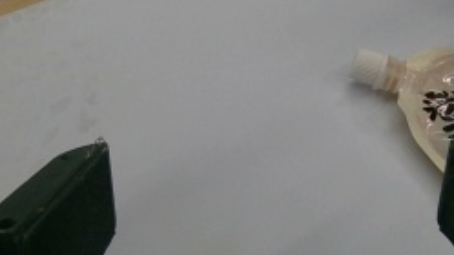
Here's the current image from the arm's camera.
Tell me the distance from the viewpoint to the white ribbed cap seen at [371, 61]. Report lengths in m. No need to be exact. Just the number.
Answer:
0.21
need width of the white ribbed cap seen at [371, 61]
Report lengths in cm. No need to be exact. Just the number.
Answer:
2
